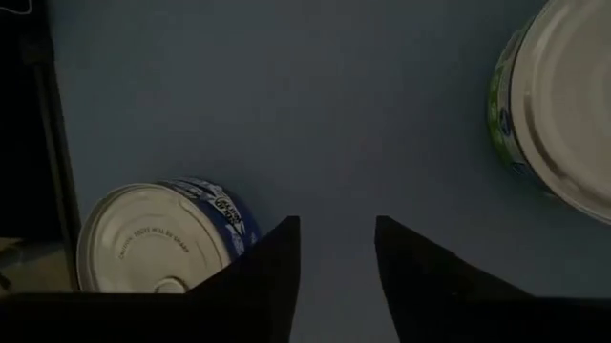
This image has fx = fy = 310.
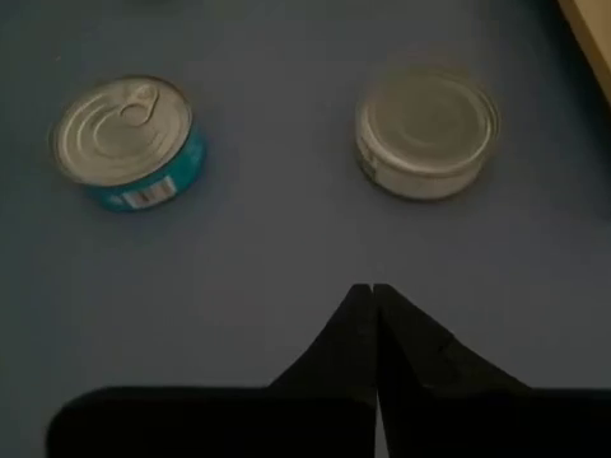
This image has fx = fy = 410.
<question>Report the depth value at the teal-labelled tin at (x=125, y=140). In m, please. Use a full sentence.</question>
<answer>The depth of the teal-labelled tin at (x=125, y=140) is 0.255 meters.</answer>
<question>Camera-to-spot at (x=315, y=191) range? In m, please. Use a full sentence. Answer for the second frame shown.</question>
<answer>The spot at (x=315, y=191) sits 0.265 meters from the camera.</answer>
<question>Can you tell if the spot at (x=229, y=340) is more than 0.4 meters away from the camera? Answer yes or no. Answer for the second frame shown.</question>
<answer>No.</answer>
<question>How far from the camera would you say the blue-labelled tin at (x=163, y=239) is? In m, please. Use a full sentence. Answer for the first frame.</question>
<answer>The blue-labelled tin at (x=163, y=239) has a depth from the camera of 0.136 meters.</answer>
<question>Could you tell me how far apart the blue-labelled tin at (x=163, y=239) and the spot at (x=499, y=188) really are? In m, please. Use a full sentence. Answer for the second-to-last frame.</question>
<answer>The segment joining the blue-labelled tin at (x=163, y=239) and the spot at (x=499, y=188) has a length of 0.144 meters.</answer>
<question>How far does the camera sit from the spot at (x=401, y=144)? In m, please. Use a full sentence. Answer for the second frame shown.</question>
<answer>The camera is separated from the spot at (x=401, y=144) by 0.237 meters.</answer>
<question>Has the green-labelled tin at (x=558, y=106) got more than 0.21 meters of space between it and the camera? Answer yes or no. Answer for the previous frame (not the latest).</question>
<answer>No.</answer>
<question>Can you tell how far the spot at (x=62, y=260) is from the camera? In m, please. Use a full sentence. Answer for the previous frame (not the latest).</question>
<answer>The spot at (x=62, y=260) appears at a camera distance of 0.197 meters.</answer>
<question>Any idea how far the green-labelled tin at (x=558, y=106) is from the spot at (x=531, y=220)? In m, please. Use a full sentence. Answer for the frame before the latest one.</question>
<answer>Going straight from the green-labelled tin at (x=558, y=106) to the spot at (x=531, y=220) covers 0.054 meters.</answer>
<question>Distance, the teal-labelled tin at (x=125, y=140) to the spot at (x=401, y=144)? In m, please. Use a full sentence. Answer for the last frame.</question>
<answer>distance from the teal-labelled tin at (x=125, y=140) to the spot at (x=401, y=144) is roughly 0.165 meters</answer>
